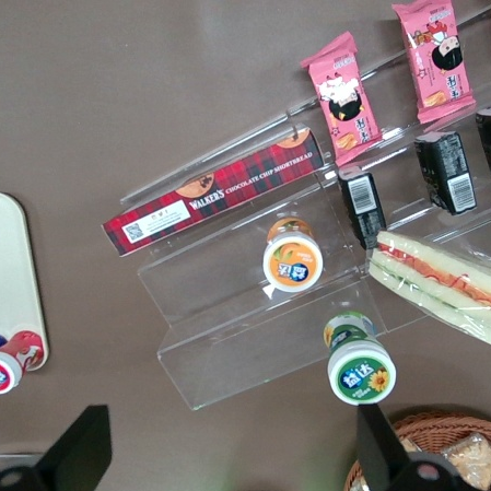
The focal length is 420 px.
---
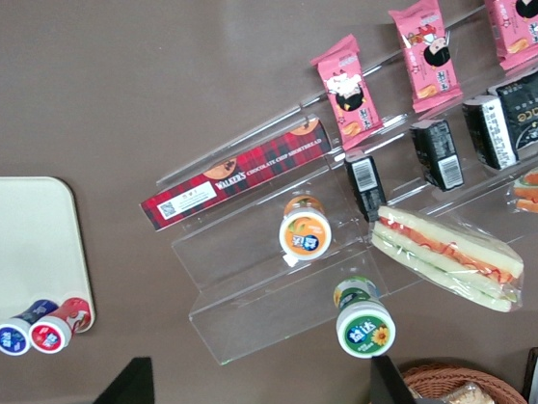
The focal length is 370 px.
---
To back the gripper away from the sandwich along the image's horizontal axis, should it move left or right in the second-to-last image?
Left.

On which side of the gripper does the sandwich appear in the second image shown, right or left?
Right.

